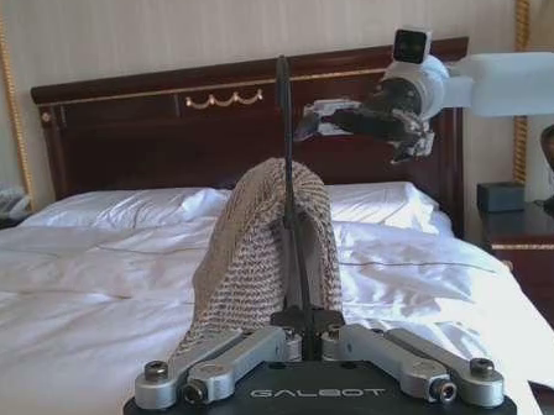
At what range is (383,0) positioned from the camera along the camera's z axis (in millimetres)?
1863

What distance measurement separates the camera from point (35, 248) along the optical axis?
4.809 feet

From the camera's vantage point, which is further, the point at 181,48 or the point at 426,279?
the point at 181,48

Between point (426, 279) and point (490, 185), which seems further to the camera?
point (490, 185)

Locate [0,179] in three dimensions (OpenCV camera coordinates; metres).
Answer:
(-1.469, -0.148, 2.575)

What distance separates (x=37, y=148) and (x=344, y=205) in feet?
5.527

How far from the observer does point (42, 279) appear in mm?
1250

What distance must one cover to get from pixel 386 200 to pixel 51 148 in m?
1.640

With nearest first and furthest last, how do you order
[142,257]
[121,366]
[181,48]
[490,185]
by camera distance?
[121,366] → [142,257] → [490,185] → [181,48]

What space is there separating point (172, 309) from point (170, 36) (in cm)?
147.0

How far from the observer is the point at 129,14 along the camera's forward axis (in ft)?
7.075

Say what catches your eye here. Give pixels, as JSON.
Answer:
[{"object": "jacket", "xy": [262, 250]}]

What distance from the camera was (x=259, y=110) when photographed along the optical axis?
2035 millimetres

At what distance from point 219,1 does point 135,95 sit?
1.812 feet

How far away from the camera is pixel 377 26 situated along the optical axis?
188.9 centimetres

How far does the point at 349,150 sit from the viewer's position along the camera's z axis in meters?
1.972

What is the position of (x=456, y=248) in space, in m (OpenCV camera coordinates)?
(0.428, 0.099, 1.158)

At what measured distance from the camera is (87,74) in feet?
7.494
